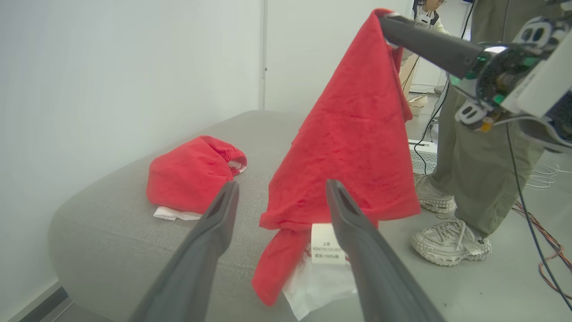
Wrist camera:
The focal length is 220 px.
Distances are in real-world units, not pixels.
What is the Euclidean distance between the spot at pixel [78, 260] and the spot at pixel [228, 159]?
Looks like 13.5 in.
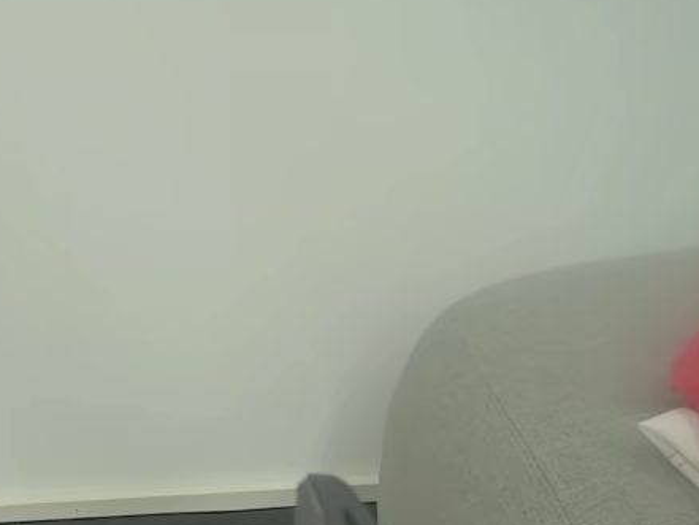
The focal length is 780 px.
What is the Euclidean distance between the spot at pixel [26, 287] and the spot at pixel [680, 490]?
Looks like 22.7 in.
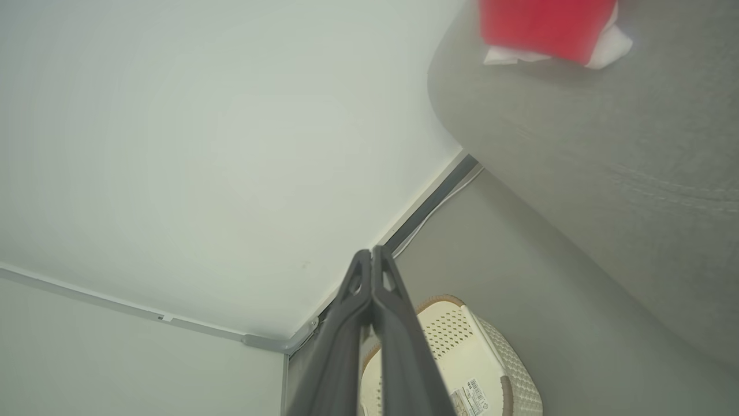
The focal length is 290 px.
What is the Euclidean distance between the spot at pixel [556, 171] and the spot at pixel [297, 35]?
Looks like 22.5 in.
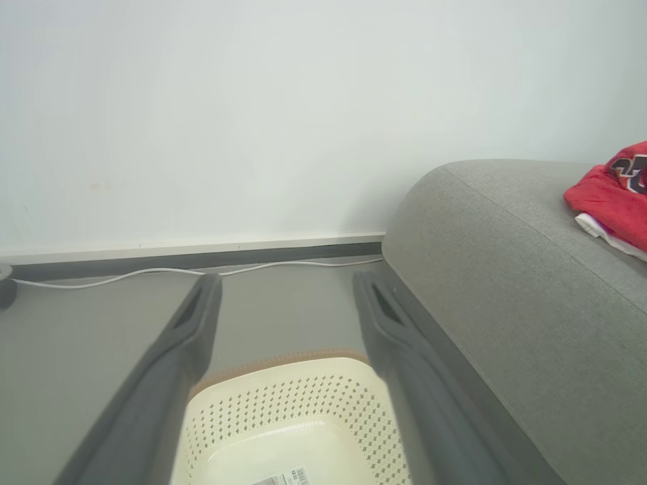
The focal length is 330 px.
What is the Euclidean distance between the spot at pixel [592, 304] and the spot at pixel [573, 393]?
Looks like 4.6 in.
